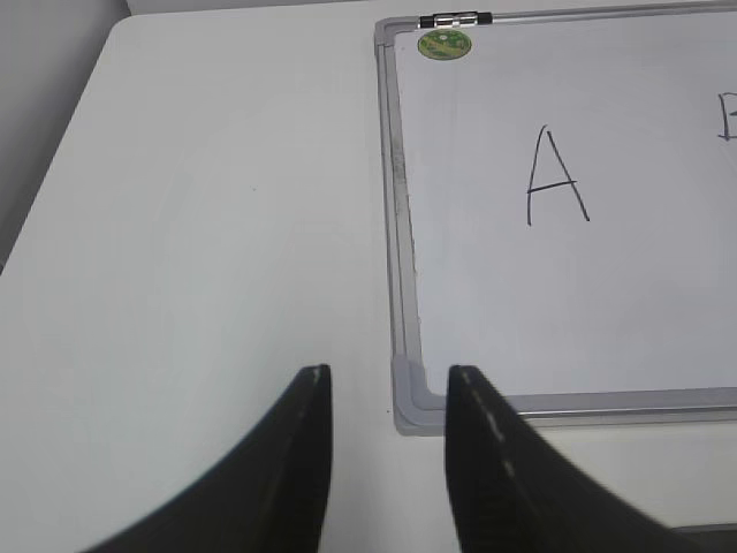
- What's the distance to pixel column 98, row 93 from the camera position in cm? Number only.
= 58.9
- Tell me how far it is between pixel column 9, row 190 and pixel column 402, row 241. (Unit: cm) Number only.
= 38.3
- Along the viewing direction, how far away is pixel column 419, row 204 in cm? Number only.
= 46.1
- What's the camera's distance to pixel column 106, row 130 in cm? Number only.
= 55.1
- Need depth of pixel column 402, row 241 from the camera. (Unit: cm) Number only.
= 43.9
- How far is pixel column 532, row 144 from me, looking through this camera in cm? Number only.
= 49.4
